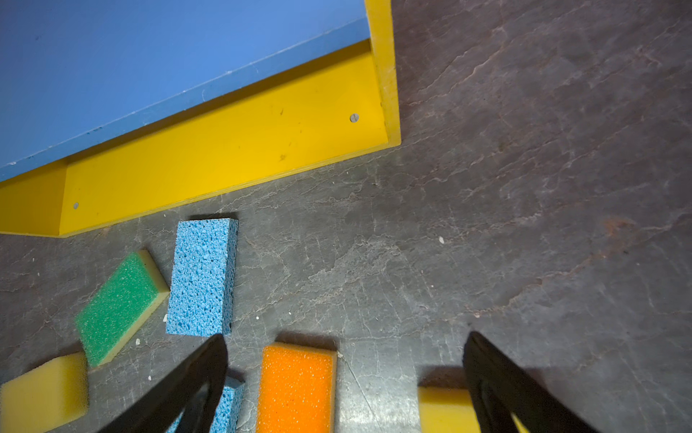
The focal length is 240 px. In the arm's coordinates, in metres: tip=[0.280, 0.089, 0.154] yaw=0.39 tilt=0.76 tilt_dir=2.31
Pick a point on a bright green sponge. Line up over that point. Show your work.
Bright green sponge: pixel (133, 292)
Spot straight below the gripper: (386, 304)
Offset right in the picture ≈ -0.294 m
Offset up in the picture ≈ 0.005 m
Picture right, in the arm's axes = (cos(yaw), sin(yaw)) = (cos(0.39), sin(0.39)) = (0.925, 0.380)
Picture up, in the arm's axes = (-sin(yaw), cos(yaw)) = (-0.380, 0.925)
Move = offset right · picture right + offset up · picture up = -0.294 · (0.925, 0.380) + 0.005 · (-0.380, 0.925) = (-0.274, -0.107) m
New position = tip + move = (0.280, 0.089) + (-0.274, -0.107) = (0.006, -0.018) m
Distance to move = √((-0.274)² + (-0.107)²) = 0.294 m
Lined up before moving (within 0.02 m)? 0.294 ≥ 0.02, so no
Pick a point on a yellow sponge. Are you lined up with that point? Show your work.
Yellow sponge: pixel (54, 384)
Spot straight below the gripper: (386, 304)
Offset right in the picture ≈ -0.390 m
Offset up in the picture ≈ -0.094 m
Picture right, in the arm's axes = (cos(yaw), sin(yaw)) = (cos(0.39), sin(0.39)) = (0.925, 0.380)
Picture up, in the arm's axes = (-sin(yaw), cos(yaw)) = (-0.380, 0.925)
Move = offset right · picture right + offset up · picture up = -0.390 · (0.925, 0.380) + (-0.094) · (-0.380, 0.925) = (-0.325, -0.235) m
New position = tip + move = (0.280, 0.089) + (-0.325, -0.235) = (-0.045, -0.146) m
Distance to move = √((-0.325)² + (-0.235)²) = 0.401 m
Lined up (within 0.02 m)? 0.401 ≥ 0.02, so no
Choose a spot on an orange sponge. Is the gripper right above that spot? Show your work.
Orange sponge: pixel (299, 370)
Spot straight below the gripper: (386, 304)
Offset right in the picture ≈ -0.077 m
Offset up in the picture ≈ -0.053 m
Picture right, in the arm's axes = (cos(yaw), sin(yaw)) = (cos(0.39), sin(0.39)) = (0.925, 0.380)
Picture up, in the arm's axes = (-sin(yaw), cos(yaw)) = (-0.380, 0.925)
Move = offset right · picture right + offset up · picture up = -0.077 · (0.925, 0.380) + (-0.053) · (-0.380, 0.925) = (-0.051, -0.078) m
New position = tip + move = (0.280, 0.089) + (-0.051, -0.078) = (0.229, 0.011) m
Distance to move = √((-0.051)² + (-0.078)²) = 0.093 m
Lined up (within 0.02 m)? 0.093 ≥ 0.02, so no
